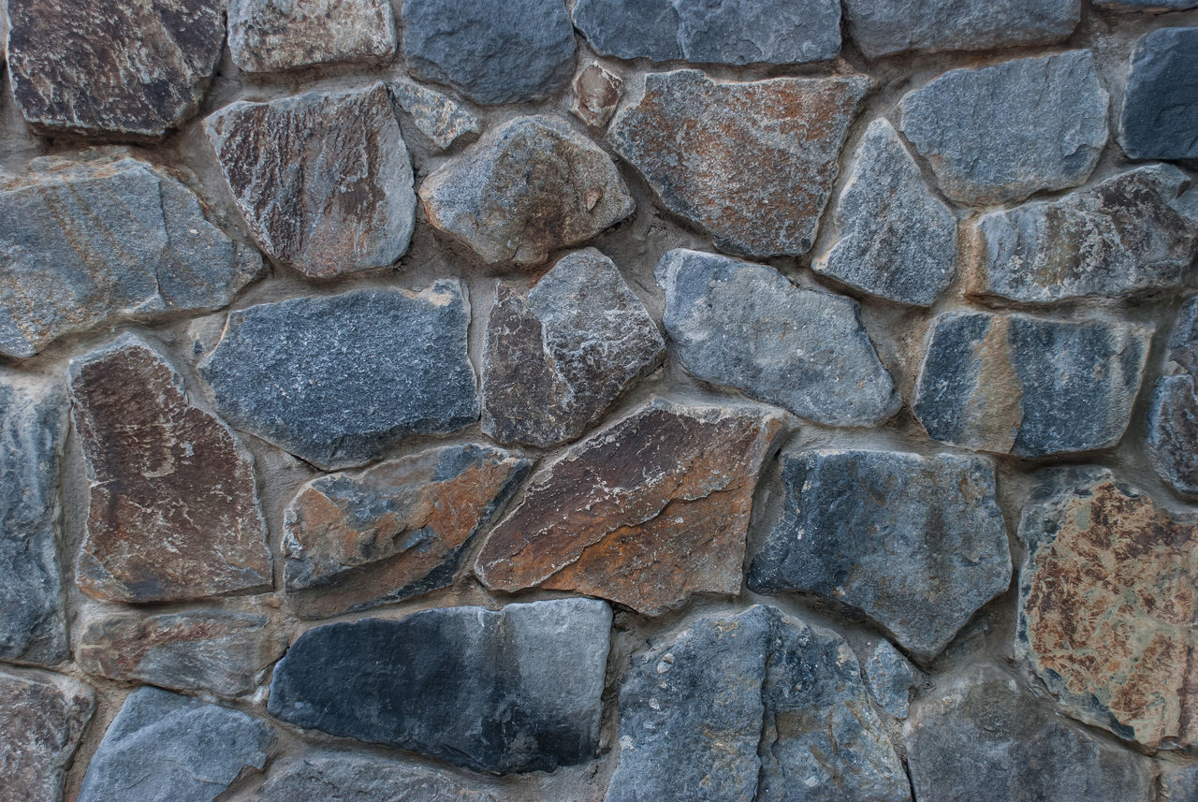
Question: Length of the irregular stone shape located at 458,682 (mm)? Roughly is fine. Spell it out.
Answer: three hundred fifty millimetres

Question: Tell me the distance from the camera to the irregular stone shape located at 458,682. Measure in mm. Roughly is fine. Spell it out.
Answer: nine hundred thirty millimetres

